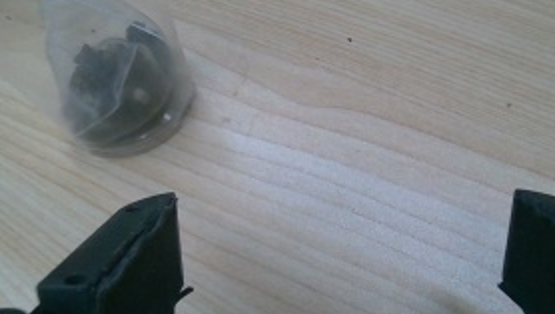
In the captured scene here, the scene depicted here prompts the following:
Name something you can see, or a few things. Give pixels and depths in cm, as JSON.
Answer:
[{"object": "cup", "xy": [118, 85], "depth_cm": 14.0}]

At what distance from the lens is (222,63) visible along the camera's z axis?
0.176 metres

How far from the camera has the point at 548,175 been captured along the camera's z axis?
0.424ft

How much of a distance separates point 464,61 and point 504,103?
0.075ft

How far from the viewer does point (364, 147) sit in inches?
5.70

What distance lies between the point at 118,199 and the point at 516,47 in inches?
6.03

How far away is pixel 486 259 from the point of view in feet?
0.387

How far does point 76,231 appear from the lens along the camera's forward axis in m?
0.142

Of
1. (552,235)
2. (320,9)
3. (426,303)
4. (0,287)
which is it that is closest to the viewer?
(552,235)

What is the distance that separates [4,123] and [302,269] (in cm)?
13.0

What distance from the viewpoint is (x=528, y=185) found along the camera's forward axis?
12.9 centimetres

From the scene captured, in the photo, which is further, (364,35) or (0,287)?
(364,35)

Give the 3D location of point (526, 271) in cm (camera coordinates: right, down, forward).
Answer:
(5.0, 2.3, 8.2)

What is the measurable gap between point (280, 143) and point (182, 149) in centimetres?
3.4

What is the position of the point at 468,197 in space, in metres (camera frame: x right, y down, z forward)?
(0.059, 0.012, 0.129)

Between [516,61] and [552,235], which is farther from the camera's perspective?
[516,61]

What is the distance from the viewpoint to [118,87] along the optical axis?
14.0 cm

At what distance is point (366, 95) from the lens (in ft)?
0.515
